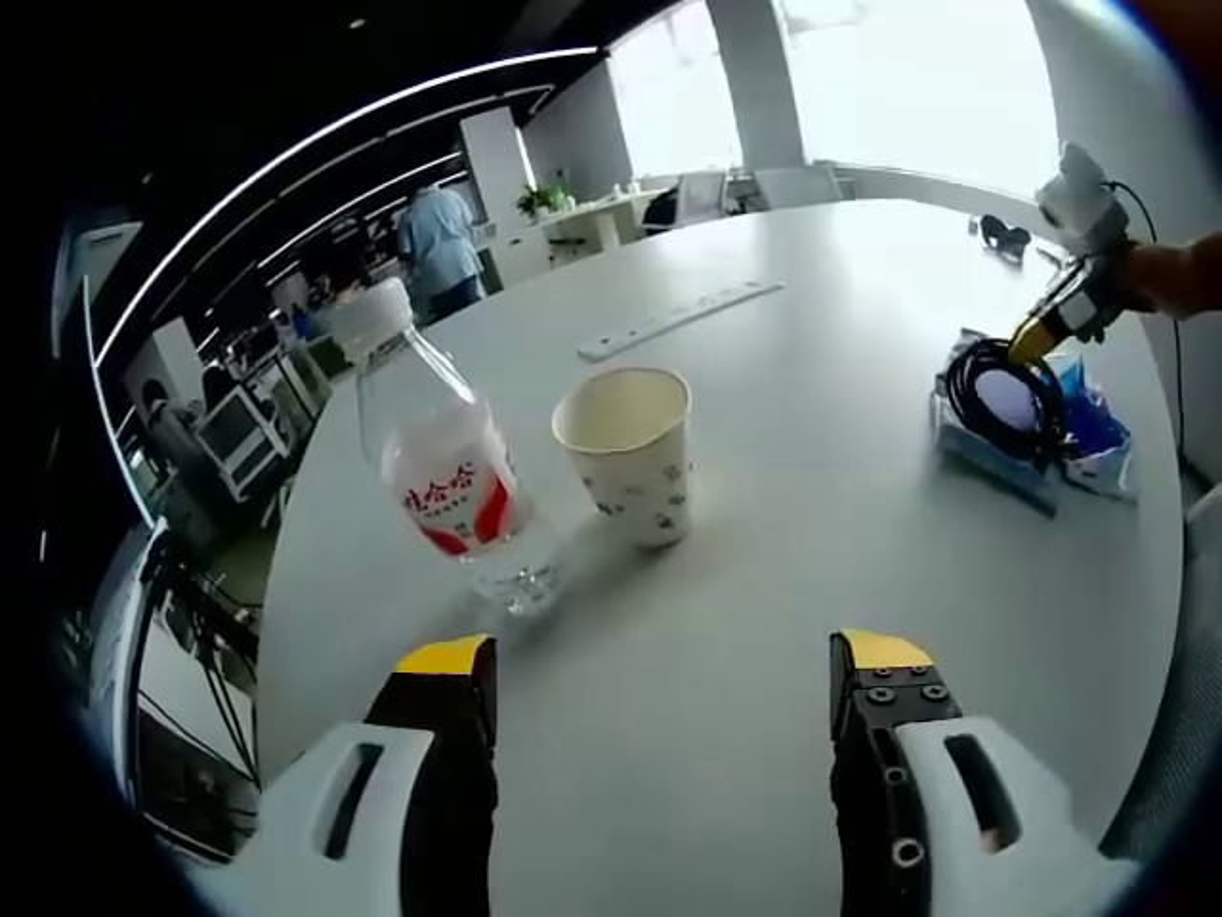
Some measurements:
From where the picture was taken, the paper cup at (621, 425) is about 22 cm away.
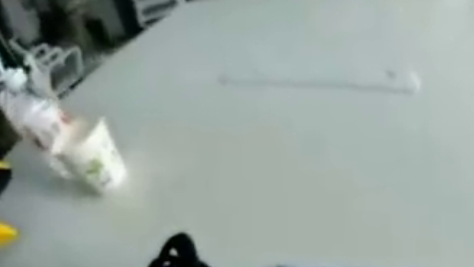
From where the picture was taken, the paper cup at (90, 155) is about 34 cm away.
